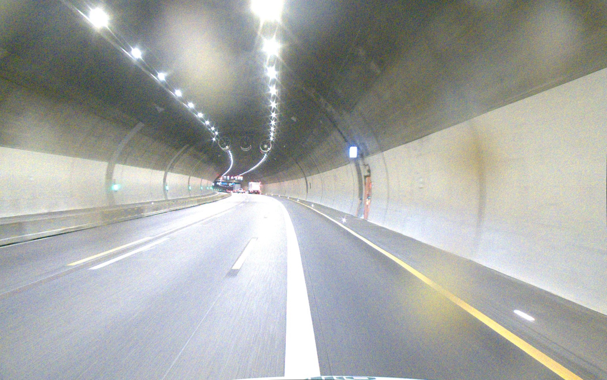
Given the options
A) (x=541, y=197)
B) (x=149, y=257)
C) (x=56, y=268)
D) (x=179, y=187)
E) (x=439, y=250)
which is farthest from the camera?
(x=179, y=187)

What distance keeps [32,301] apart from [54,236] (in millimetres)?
9746

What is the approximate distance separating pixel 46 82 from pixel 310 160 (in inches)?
1291

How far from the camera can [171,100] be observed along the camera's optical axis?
35.5 meters

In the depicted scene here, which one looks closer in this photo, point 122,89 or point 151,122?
point 122,89

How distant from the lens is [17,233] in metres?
13.6

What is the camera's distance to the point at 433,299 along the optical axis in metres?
7.42

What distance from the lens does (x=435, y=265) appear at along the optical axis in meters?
10.4

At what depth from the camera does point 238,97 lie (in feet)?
126

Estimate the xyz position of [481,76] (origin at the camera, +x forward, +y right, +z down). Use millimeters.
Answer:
(9843, 3337, -2034)

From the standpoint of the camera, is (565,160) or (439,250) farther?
(439,250)

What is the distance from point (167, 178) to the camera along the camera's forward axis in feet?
190

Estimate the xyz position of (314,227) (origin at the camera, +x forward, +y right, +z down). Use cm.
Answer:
(2166, 24, 163)

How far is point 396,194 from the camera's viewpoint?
65.6 ft

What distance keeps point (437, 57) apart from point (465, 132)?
1843 mm

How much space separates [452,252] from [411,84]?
437 centimetres

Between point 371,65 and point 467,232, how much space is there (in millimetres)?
6096

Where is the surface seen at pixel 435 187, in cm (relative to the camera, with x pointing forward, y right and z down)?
(1485, 369, 1)

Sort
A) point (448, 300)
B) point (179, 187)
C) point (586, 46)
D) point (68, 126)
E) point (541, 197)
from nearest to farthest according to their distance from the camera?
point (586, 46) → point (448, 300) → point (541, 197) → point (68, 126) → point (179, 187)

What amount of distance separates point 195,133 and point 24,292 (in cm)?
4598

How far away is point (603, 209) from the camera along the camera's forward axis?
6.92m

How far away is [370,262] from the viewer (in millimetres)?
11053

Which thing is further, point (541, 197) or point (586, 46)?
point (541, 197)
